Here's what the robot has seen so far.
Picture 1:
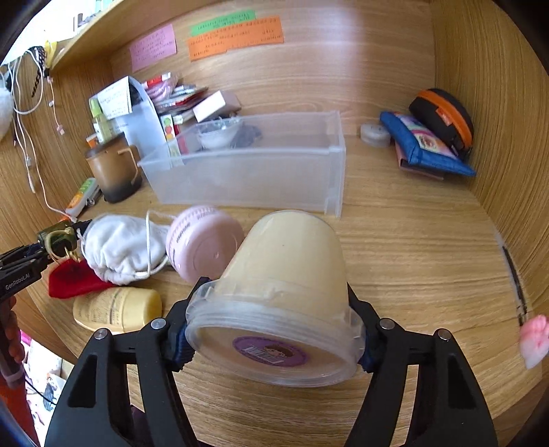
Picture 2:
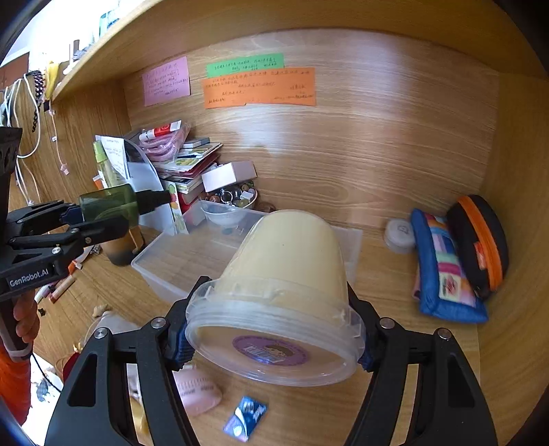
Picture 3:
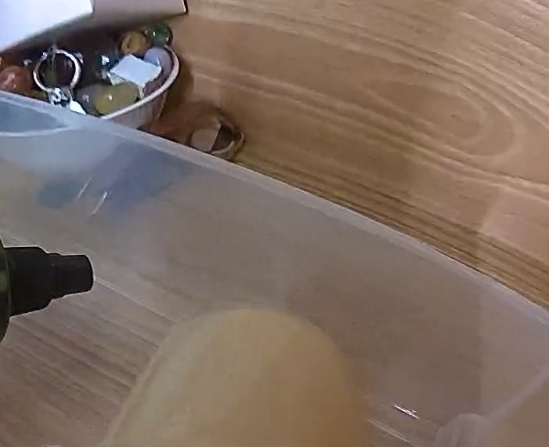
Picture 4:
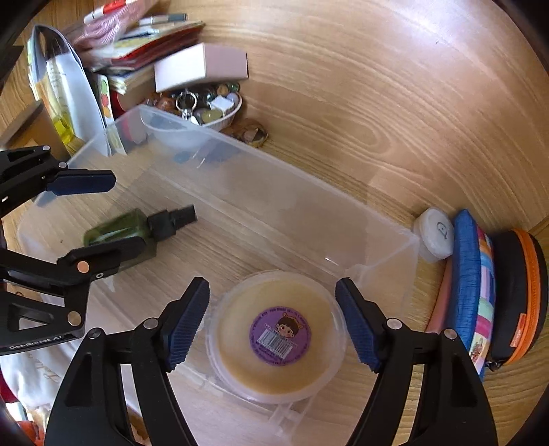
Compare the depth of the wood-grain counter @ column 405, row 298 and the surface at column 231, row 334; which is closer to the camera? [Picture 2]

The surface at column 231, row 334

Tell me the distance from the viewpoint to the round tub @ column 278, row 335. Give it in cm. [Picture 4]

9.0 cm

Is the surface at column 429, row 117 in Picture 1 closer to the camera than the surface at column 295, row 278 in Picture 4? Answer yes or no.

No

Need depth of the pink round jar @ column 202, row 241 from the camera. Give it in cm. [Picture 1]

14.1 cm

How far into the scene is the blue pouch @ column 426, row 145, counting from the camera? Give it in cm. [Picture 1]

21.9 cm

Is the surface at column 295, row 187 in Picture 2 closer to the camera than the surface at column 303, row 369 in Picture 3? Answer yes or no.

No

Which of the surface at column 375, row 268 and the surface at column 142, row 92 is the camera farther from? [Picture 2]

The surface at column 142, row 92

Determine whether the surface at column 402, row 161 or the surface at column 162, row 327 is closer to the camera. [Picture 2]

The surface at column 162, row 327

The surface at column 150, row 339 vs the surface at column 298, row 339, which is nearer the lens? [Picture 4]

The surface at column 150, row 339

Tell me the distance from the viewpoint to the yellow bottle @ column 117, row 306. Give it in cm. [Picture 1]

13.1 cm

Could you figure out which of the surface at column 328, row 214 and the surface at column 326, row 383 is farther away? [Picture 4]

The surface at column 328, row 214

